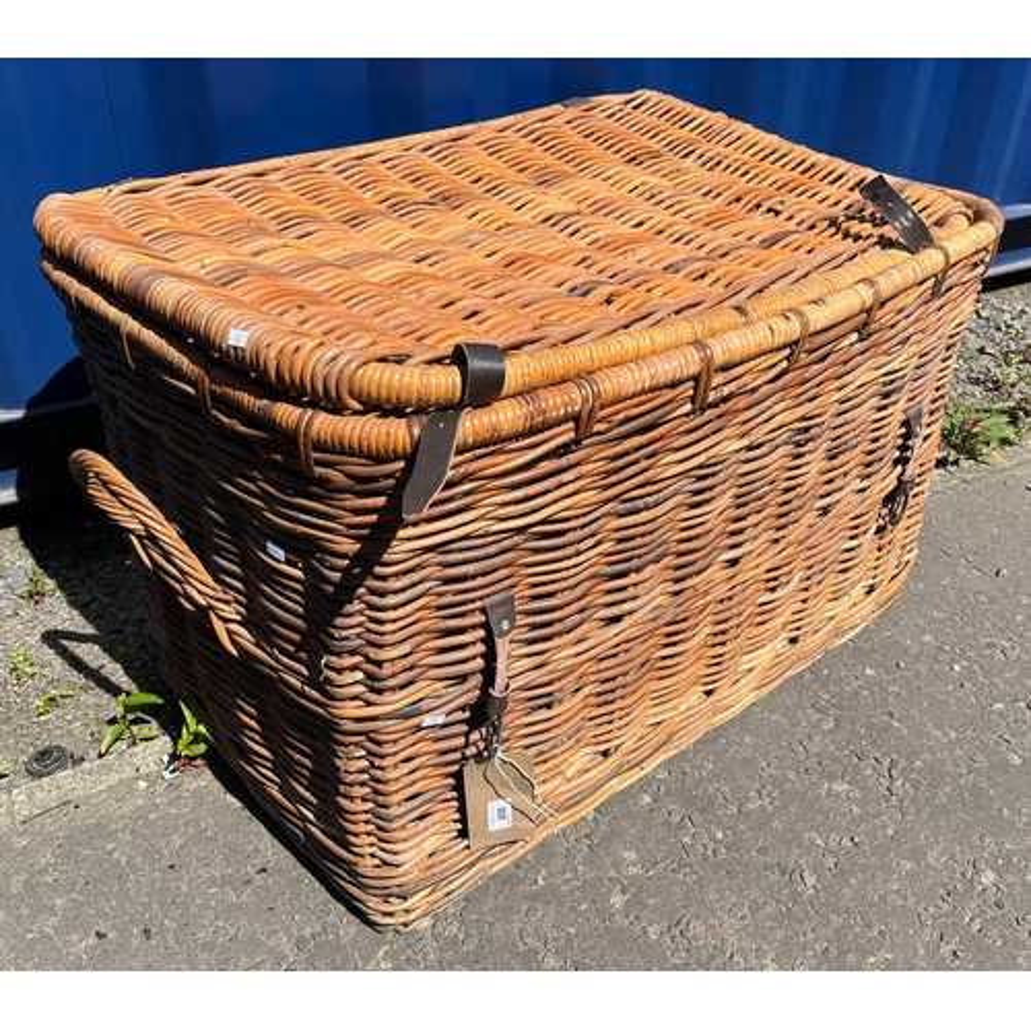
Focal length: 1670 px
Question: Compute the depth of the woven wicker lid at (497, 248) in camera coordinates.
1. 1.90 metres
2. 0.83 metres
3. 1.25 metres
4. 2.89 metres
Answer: 1.

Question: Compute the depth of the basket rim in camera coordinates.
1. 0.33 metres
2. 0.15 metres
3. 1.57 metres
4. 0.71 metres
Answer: 3.

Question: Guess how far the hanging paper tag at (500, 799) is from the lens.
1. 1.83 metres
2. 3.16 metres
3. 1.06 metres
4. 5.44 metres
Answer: 1.

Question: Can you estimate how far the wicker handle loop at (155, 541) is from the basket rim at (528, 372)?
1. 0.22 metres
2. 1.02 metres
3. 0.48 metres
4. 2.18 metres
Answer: 3.

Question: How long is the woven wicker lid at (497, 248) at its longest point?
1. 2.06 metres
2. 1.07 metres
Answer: 2.

